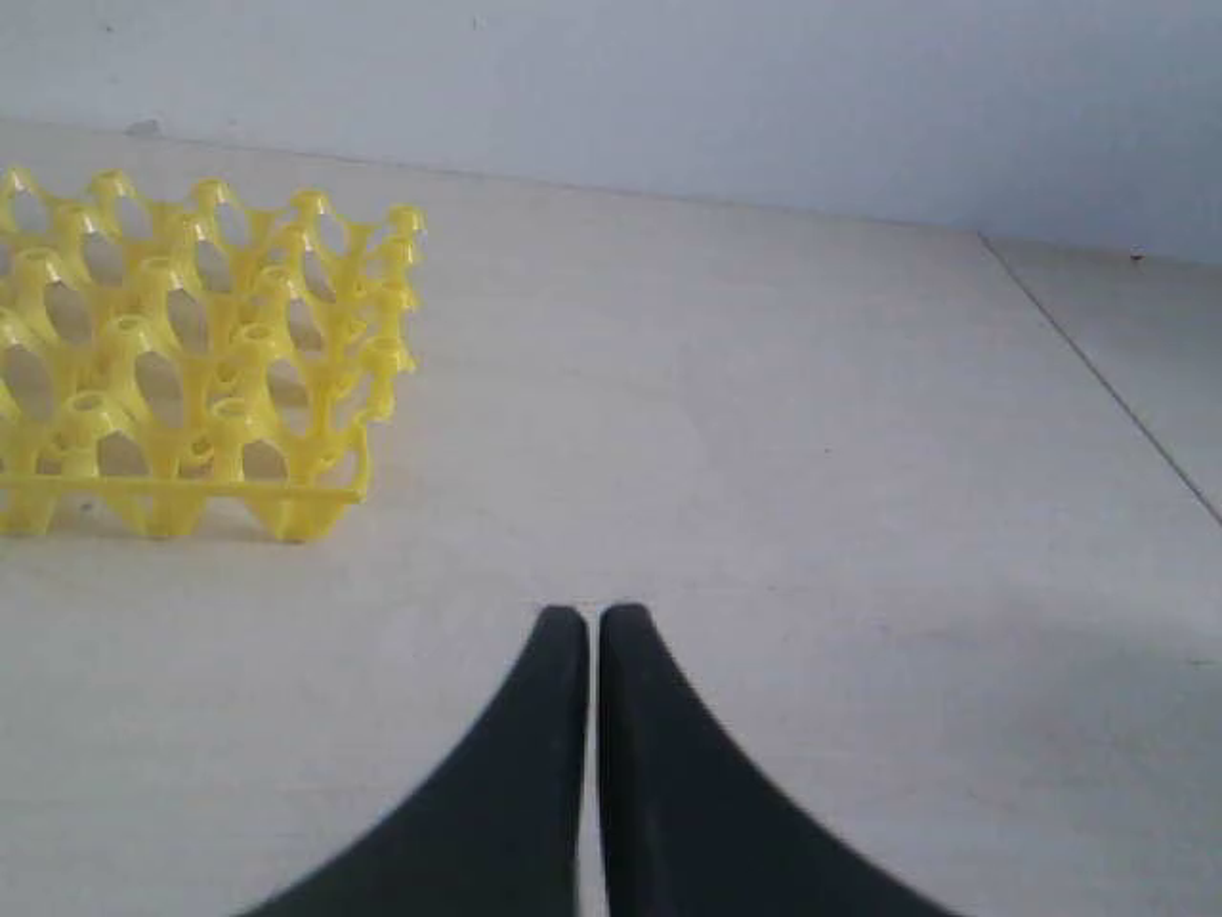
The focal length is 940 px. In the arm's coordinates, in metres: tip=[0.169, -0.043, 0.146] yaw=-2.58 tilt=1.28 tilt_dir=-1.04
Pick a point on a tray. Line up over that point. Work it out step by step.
Tray: at (191, 363)
Where the gripper would land: below the picture
Gap right in the picture ≈ -0.157 m
Gap up in the picture ≈ 0.262 m
Picture right, in the arm's axes = (cos(yaw), sin(yaw)) = (cos(-2.58), sin(-2.58)) = (-0.846, -0.533)
Picture up, in the arm's axes = (-sin(yaw), cos(yaw)) = (0.533, -0.846)
Move = gap right × picture right + gap up × picture up = -0.157 × (-0.846, -0.533) + 0.262 × (0.533, -0.846) = (0.272, -0.138) m
Target = tip + move = (0.169, -0.043) + (0.272, -0.138) = (0.441, -0.181) m
Distance to move = √(0.272² + (-0.138)²) = 0.305 m
Lined up already (within 0.02 m)? 0.305 ≥ 0.02, so no
